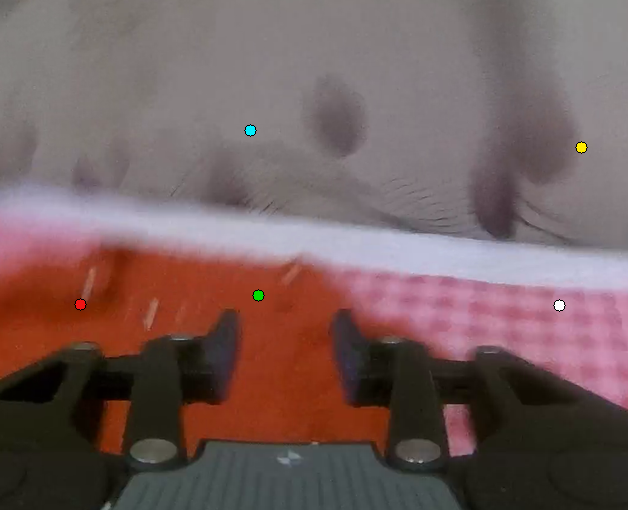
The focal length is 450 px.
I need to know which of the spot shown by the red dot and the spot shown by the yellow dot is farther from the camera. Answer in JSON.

{"value": "spot shown by the red dot"}

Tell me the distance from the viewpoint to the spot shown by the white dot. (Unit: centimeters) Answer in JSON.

{"value_cm": 28.3}

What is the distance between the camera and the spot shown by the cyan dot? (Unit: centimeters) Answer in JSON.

{"value_cm": 41.3}

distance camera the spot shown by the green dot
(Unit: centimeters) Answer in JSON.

{"value_cm": 32.9}

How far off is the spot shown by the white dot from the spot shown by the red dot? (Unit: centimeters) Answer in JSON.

{"value_cm": 37.6}

